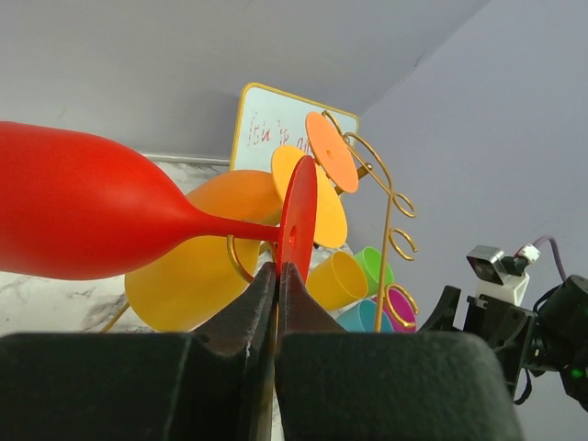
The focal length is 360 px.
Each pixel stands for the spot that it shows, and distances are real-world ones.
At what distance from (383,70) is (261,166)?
38.4cm

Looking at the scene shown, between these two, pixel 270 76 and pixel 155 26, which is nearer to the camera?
pixel 155 26

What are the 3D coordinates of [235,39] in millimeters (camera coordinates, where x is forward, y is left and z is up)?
(513, 88, 265)

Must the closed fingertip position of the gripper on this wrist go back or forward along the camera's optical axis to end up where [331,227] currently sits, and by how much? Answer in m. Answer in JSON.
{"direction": "forward", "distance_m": 0.086}

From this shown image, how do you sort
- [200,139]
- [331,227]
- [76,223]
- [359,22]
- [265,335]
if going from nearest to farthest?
[265,335] → [76,223] → [331,227] → [359,22] → [200,139]

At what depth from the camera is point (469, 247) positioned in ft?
2.685

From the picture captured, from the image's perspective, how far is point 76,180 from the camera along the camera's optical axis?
12.0 centimetres

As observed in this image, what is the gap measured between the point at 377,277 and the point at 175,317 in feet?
1.462

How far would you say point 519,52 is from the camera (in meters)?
0.734

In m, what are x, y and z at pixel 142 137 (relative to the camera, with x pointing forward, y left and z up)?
(0.609, 0.262, 0.149)

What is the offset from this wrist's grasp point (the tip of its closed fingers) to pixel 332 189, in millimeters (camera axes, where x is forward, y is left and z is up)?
(115, -32, 45)

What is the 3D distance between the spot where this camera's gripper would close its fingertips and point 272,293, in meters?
0.037

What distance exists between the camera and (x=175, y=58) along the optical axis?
1.615ft

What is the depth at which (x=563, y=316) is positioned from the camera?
1.341 feet

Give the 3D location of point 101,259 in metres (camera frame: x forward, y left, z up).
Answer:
(0.129, 0.071, -0.013)

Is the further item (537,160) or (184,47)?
(537,160)

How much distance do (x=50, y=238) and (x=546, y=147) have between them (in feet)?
2.782

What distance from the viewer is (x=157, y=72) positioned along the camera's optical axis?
0.498 metres

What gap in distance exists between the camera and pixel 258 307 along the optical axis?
9.5 centimetres

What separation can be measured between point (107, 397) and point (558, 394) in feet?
3.159

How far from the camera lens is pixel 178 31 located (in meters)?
0.457

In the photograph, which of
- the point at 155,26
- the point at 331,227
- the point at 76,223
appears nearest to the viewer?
the point at 76,223

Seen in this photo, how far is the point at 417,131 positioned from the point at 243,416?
35.30 inches

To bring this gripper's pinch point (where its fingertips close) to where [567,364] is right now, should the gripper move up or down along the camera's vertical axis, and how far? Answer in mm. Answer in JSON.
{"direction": "down", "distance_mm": 145}

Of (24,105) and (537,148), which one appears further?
(537,148)

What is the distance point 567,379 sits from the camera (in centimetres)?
42.5

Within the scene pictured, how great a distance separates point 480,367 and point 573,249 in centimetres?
85.1
